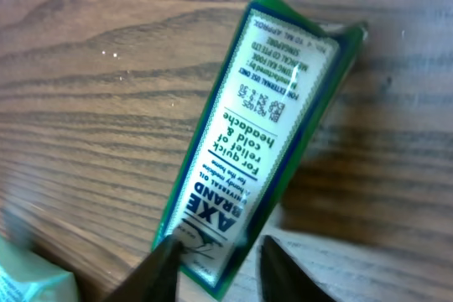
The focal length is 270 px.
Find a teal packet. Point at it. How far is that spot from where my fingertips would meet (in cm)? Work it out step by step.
Where the fingertips would meet: at (217, 249), depth ≈ 9.5 cm
Teal packet: at (290, 59), depth ≈ 6.6 cm
Forward = object depth - fingertip depth = 6.6 - 9.5 = -2.9 cm
Right of the fingertips ≈ 1.8 cm
Down from the fingertips ≈ -5.7 cm
Total distance = √(forward² + right² + down²) = √((-2.9)² + 1.8² + (-5.7)²) = 6.6 cm
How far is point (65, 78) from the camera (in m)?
0.13
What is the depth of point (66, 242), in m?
0.16
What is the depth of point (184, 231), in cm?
8.7
